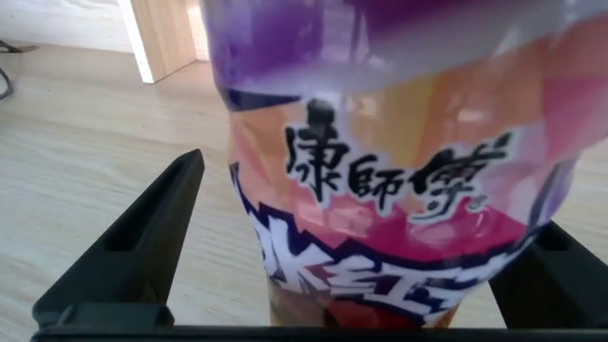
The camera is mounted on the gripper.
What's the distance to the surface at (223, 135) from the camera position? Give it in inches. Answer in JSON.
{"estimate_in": 12.1}
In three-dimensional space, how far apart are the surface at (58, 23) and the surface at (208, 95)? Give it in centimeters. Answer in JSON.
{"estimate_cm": 38.1}
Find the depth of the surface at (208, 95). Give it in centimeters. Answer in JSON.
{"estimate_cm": 38.1}
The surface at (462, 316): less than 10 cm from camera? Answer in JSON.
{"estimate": false}
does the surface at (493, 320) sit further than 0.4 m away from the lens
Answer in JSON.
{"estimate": false}
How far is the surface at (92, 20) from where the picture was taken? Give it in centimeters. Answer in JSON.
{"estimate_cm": 51.0}
